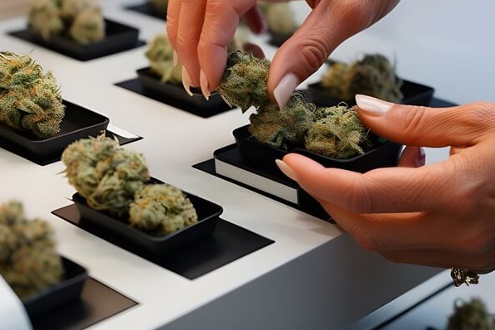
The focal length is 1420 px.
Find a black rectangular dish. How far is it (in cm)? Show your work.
Position in the image: (151, 240)
Opposite edges: (80, 215), (214, 227)
Size in pixels = √((214 − 80)² + (227 − 215)²) = 135 px
Real size ≈ 7.0 cm
Depth = focal length × real size / size in pixels = 1420 × 7.0 / 135 = 73.6 cm
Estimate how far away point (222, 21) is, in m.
0.794
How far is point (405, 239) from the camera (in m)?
0.738
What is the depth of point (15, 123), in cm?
83.6
